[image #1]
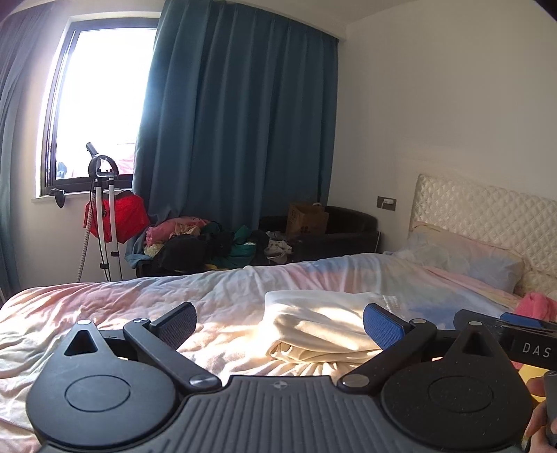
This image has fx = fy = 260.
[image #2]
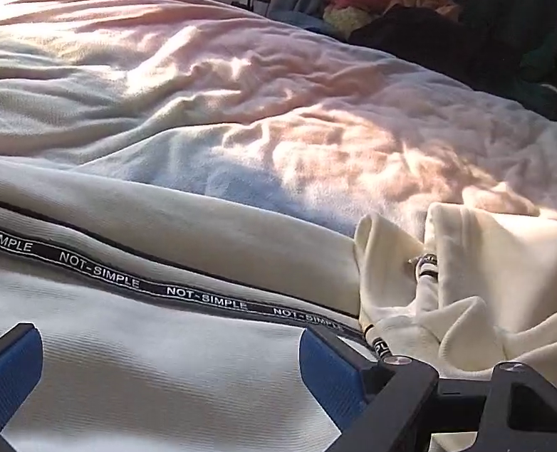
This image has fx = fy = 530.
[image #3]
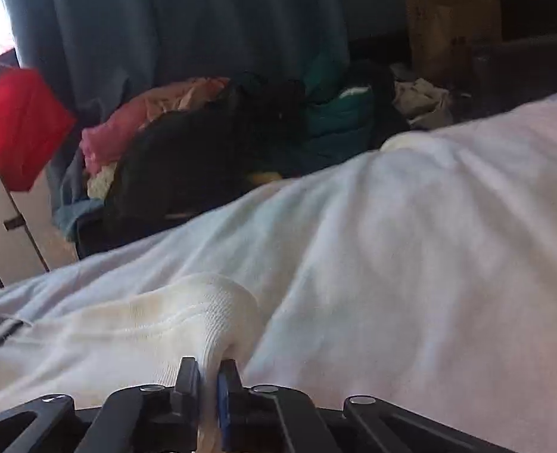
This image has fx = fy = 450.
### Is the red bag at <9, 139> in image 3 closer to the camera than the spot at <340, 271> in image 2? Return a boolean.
False

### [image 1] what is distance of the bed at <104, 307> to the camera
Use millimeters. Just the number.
571

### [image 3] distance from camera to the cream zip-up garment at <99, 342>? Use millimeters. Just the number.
181

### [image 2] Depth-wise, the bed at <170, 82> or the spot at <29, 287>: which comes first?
spot at <29, 287>

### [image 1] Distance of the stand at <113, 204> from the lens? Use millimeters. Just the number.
1183

